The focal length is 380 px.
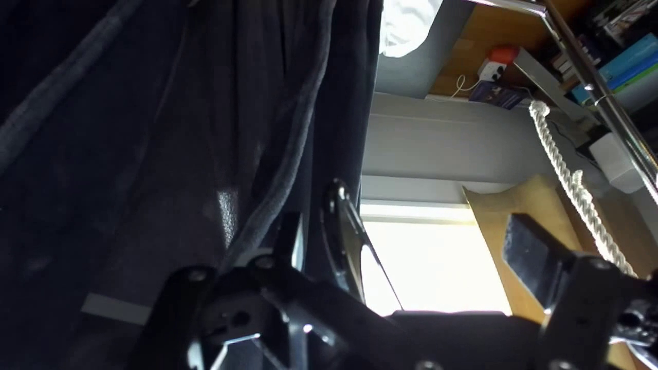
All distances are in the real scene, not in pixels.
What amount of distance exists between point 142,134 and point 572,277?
282 mm

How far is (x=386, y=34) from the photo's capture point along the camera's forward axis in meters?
1.058

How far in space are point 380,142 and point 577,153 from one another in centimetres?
84.2

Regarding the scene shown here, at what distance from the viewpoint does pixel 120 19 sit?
0.970 feet

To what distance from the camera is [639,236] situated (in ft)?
4.169

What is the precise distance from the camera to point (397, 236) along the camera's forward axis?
1.276m

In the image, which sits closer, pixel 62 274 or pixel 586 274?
pixel 586 274

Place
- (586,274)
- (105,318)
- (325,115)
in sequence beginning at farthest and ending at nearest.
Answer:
(325,115) → (105,318) → (586,274)

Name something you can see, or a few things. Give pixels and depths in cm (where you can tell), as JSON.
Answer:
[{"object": "long dark robe", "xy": [179, 128], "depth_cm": 40.6}, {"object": "rope", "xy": [581, 195]}, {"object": "upright pole", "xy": [590, 77], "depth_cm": 56.2}]

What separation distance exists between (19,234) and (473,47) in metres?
1.853

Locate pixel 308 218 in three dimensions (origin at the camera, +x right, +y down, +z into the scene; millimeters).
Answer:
(-22, 30, 350)

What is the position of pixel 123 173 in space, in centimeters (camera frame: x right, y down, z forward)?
(-14.3, -0.8, 25.8)

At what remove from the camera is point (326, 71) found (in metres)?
0.443

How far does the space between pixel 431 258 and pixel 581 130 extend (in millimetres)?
1089

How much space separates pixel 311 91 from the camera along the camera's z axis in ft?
1.131

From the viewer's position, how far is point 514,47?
5.707 feet

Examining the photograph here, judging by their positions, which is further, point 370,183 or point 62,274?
point 370,183

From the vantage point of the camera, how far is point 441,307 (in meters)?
1.138
